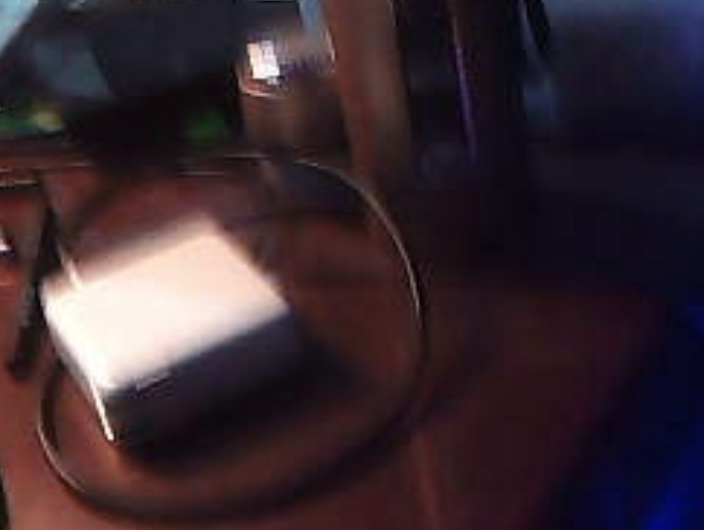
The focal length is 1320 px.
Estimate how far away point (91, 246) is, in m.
0.630
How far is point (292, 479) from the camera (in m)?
0.442
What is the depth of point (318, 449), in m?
0.454
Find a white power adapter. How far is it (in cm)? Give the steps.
Location: (173, 327)
Edge pixels: (72, 375), (266, 274)
Size in the image = √((266 - 72)² + (375 - 274)²) = 219 px
Real size ≈ 8.3 cm
Distance from the camera = focal length × real size / size in the image = 1320 × 8.3 / 219 = 50.0 cm
